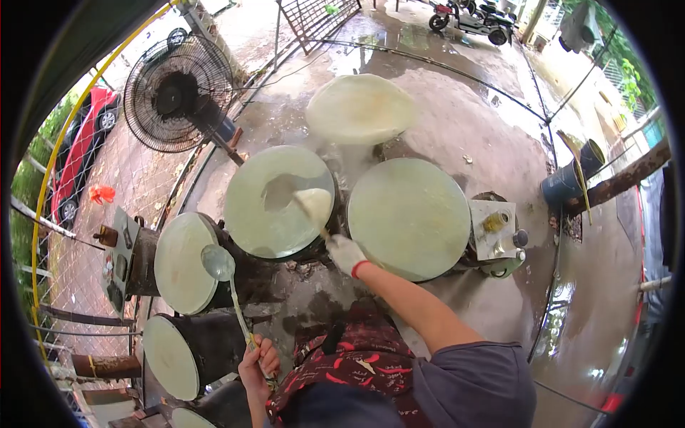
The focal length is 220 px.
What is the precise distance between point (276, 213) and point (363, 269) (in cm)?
34.2

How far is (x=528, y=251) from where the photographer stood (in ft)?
4.48

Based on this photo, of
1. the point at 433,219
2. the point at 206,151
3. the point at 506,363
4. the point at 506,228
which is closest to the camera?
the point at 506,363

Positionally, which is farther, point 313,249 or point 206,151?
point 206,151

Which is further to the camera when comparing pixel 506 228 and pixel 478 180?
pixel 478 180

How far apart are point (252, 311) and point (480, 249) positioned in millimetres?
1449

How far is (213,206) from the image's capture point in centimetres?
158.1

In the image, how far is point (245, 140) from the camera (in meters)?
1.81

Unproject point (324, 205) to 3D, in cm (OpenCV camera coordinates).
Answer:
(-6.0, -3.6, 64.4)

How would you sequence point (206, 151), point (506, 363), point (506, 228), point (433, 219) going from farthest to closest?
1. point (206, 151)
2. point (506, 228)
3. point (433, 219)
4. point (506, 363)

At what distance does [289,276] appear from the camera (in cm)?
139.0

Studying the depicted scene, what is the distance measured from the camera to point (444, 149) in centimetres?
167.8

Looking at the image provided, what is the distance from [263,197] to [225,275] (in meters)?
0.30

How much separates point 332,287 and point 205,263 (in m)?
1.02

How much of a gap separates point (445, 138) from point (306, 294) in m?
1.70

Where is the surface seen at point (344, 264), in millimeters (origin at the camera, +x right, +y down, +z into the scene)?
(0, 112, 516)

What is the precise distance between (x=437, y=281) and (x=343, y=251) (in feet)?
3.53

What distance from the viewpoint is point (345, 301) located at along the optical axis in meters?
1.32

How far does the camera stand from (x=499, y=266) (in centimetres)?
114.0

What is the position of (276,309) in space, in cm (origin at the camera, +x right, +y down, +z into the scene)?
(-45.6, 61.9, 133.5)

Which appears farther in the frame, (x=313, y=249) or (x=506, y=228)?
(x=506, y=228)

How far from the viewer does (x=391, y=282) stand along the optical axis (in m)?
0.43

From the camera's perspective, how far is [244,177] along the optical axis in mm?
693
